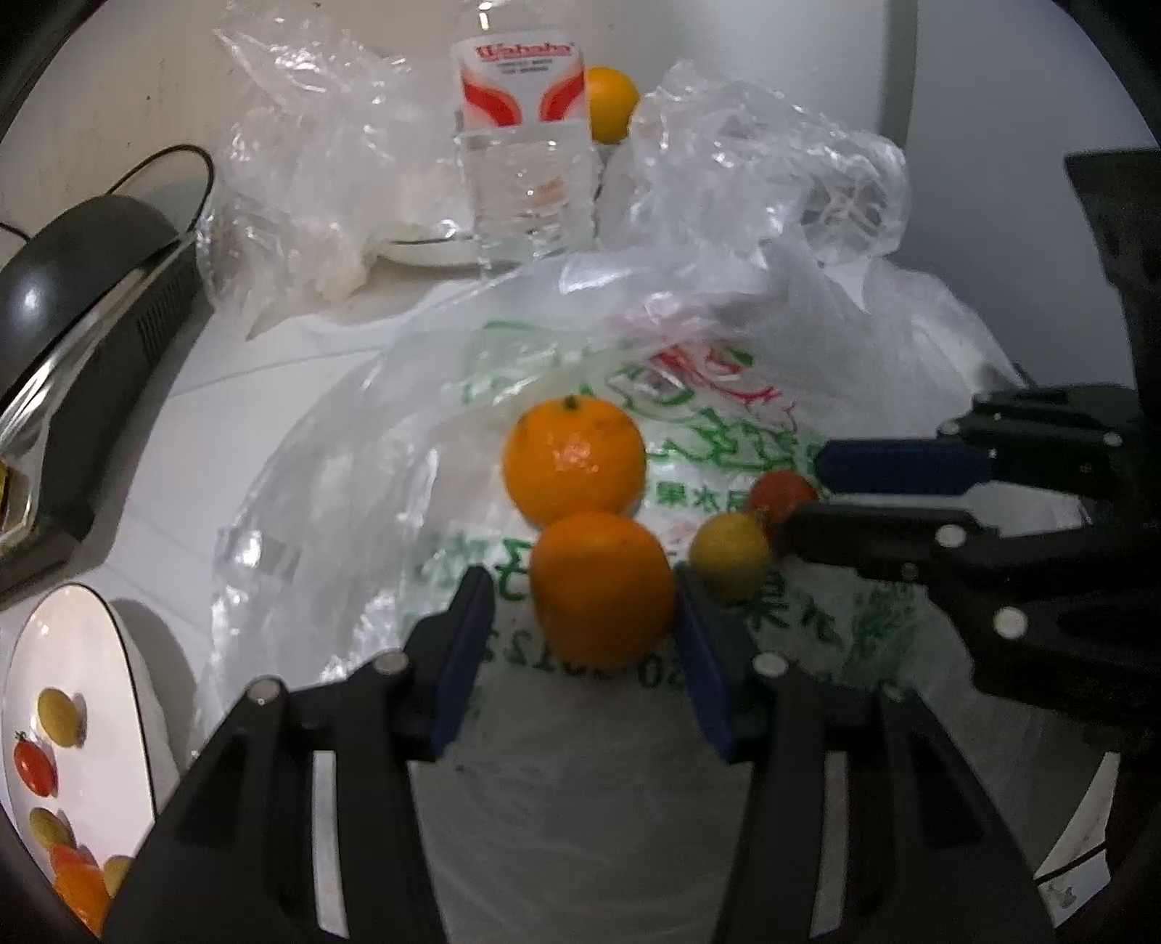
Q: If the red tomato at (784, 489) started tipping sideways toward the orange at (599, 571), which side of the red tomato at (784, 489), right or left as the camera sees it, would need a brace?
[A] right
[B] left
A: [B] left
Q: If a tape measure were stretched from the red tomato at (784, 489) to the orange at (599, 571), which way would it unroll in the image, right or left?
[A] right
[B] left
A: [B] left
